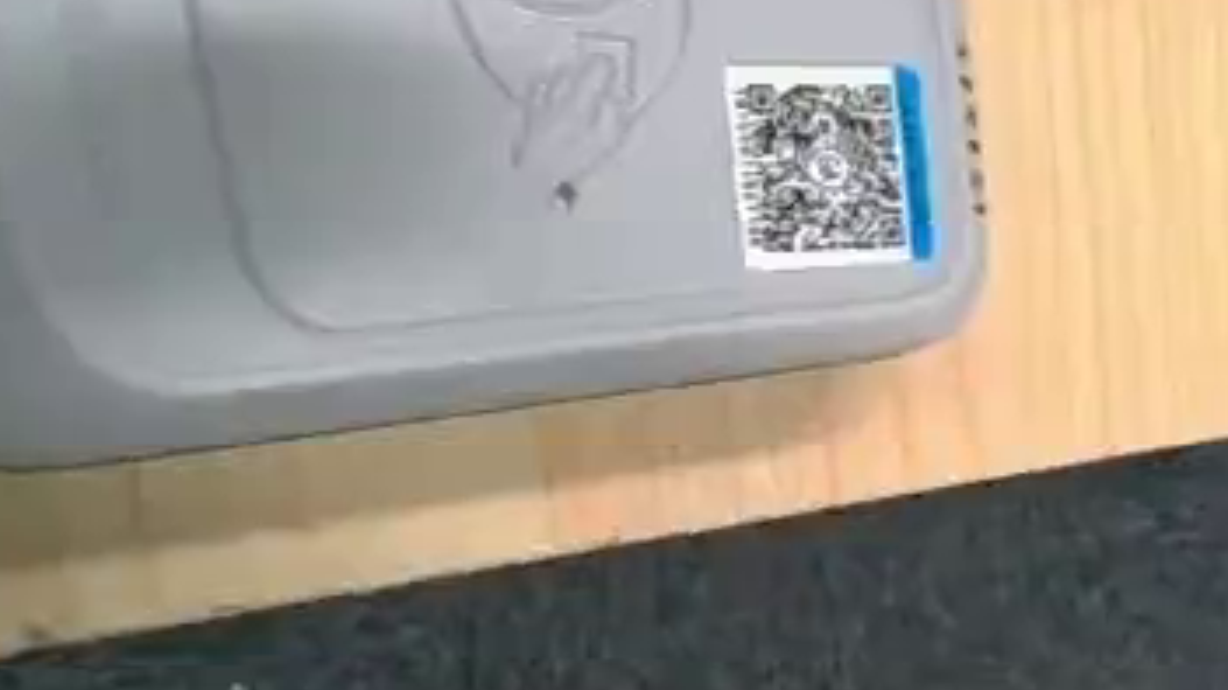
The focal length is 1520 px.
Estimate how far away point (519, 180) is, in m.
0.153
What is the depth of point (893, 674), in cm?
110.6
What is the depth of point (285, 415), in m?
0.148
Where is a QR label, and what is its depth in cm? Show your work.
Pixel: (823, 120)
Edge pixels: (822, 68), (829, 264)
Apparent size = √((829 - 822)² + (264 - 68)²) = 196 px
True size ≈ 2.2 cm
Distance = focal length · true size / apparent size = 1520 · 2.2 / 196 = 17.1 cm
